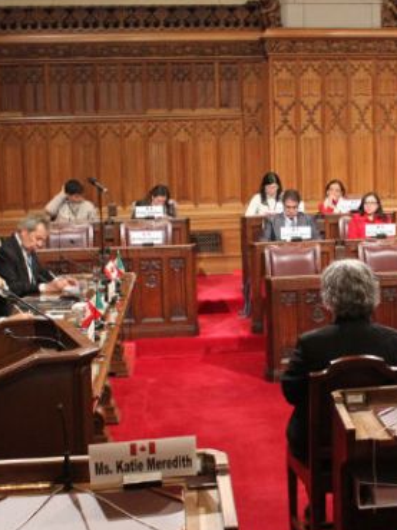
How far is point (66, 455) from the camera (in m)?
2.455
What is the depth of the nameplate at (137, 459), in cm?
239.1
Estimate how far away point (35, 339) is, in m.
4.137
